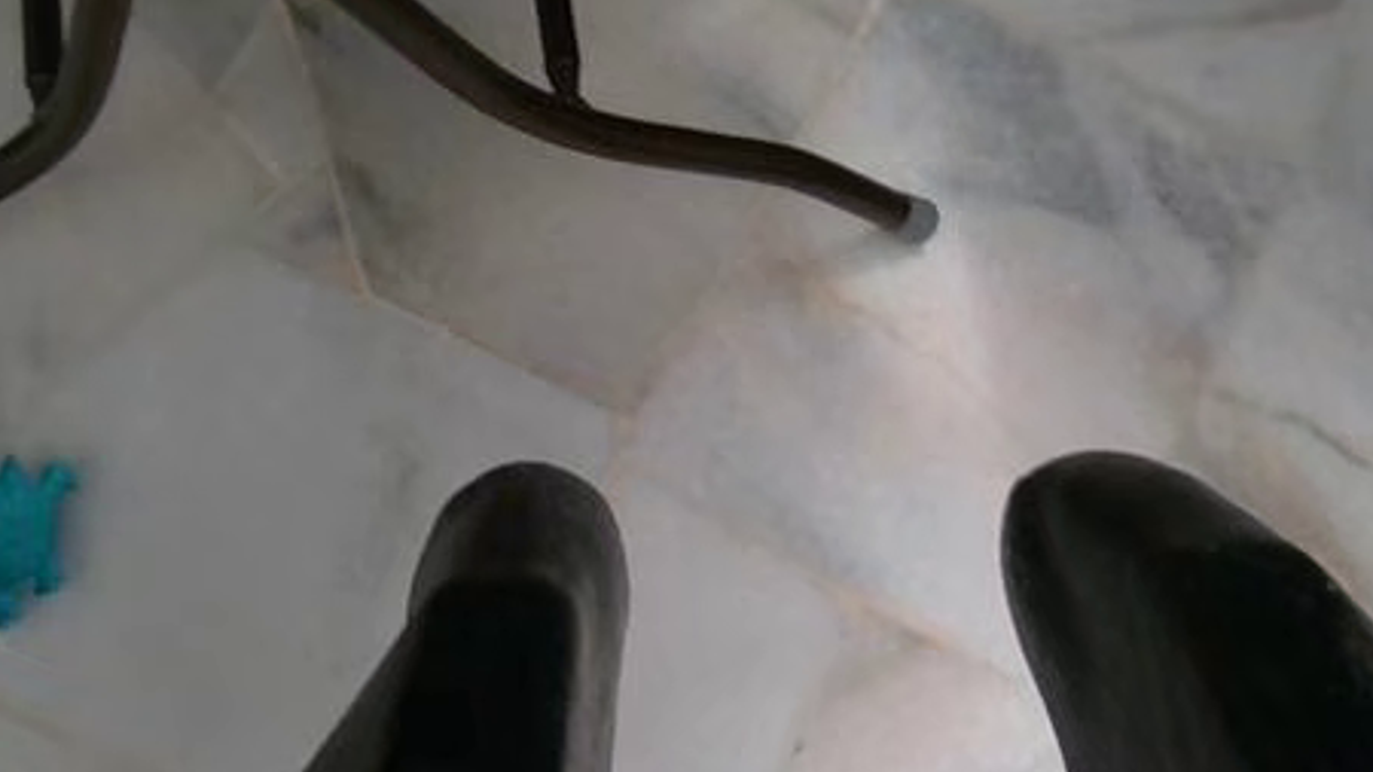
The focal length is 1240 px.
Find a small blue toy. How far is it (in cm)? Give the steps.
Position in the image: (7, 535)
Edge pixels: (2, 627), (8, 459)
Apparent size = sqrt((8 - 2)^2 + (627 - 459)^2) = 168 px
Actual size ≈ 9.0 cm
Depth = focal length * actual size / apparent size = 1240 * 9.0 / 168 = 66.4 cm
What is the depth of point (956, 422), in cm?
70.5
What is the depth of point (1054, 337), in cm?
72.3
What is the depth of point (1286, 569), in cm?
7.5
